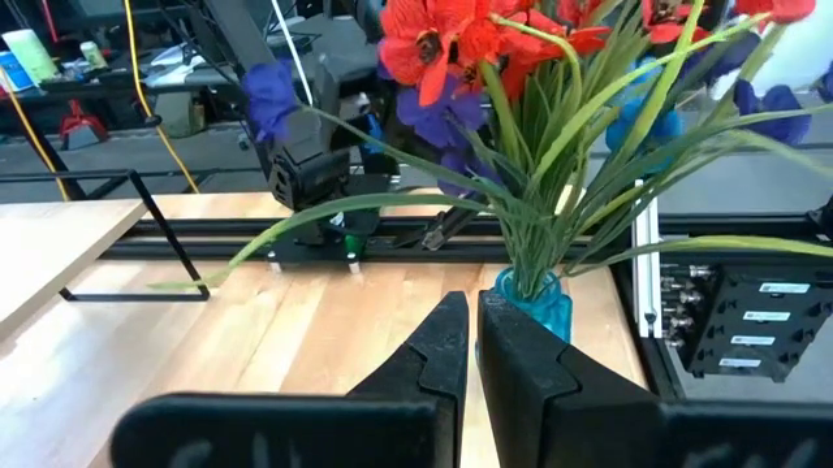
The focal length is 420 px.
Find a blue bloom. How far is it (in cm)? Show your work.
Location: (267, 79)
Endpoints: (264, 64), (279, 138)
Size in pixels = √((279 - 264)² + (138 - 64)²) = 76 px
True size ≈ 8.1 cm
Depth = focal length × true size / size in pixels = 420 × 8.1 / 76 = 44.8 cm
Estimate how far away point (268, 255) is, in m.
0.534
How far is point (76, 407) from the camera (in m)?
0.409
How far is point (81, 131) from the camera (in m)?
3.390
